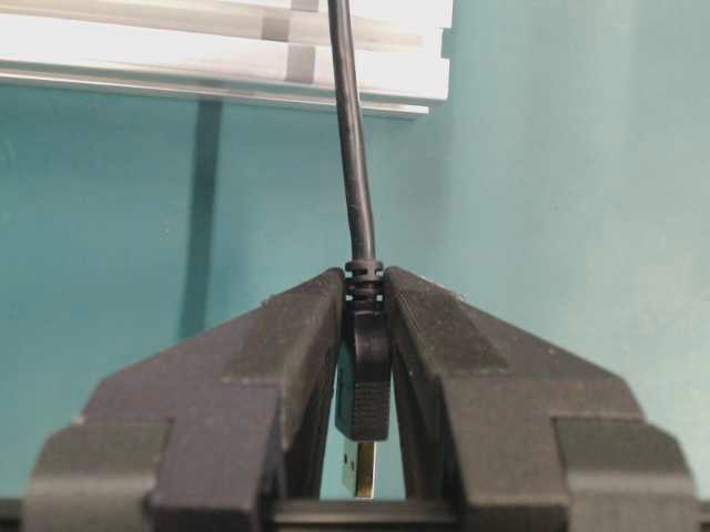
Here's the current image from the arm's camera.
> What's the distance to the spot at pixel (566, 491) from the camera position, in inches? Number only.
2.5
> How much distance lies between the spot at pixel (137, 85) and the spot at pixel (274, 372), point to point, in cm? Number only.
13.4
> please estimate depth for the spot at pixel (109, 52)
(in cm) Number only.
17.5
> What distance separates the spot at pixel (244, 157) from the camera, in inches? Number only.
8.2
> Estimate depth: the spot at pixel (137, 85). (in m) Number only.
0.193
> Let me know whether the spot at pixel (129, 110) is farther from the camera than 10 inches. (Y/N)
N.
